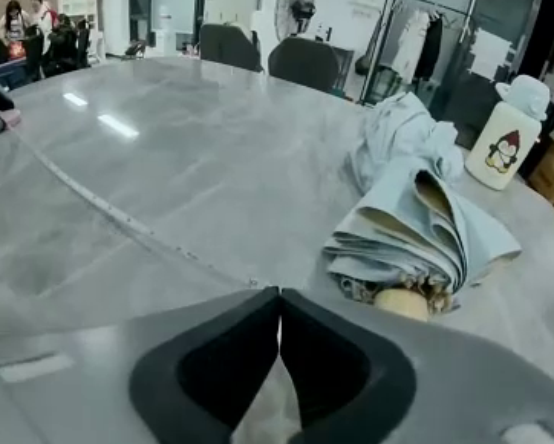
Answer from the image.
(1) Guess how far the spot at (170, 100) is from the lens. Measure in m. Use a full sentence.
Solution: The spot at (170, 100) sits 0.334 meters from the camera.
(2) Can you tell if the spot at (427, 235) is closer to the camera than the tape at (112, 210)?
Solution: Yes.
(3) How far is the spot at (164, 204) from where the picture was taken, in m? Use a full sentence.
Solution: From the lens, the spot at (164, 204) is about 0.182 meters away.
